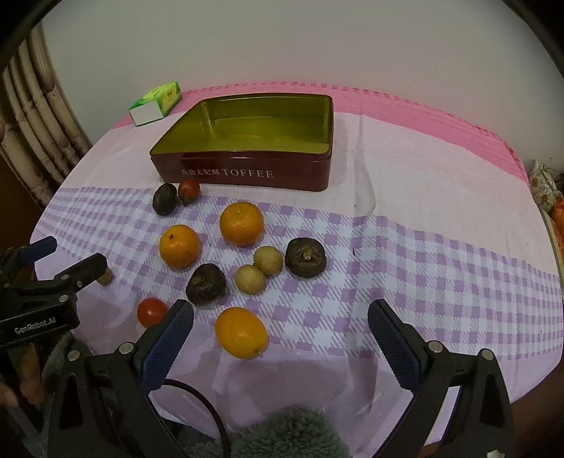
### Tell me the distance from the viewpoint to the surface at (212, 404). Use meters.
0.133 m.

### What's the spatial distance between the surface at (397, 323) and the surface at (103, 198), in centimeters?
It's about 42.6 cm.

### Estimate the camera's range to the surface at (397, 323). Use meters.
The camera is 0.081 m from the surface at (397, 323).

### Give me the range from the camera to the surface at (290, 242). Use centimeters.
19.2 cm.

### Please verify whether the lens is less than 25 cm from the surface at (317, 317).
yes

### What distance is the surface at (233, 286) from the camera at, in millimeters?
189 mm.

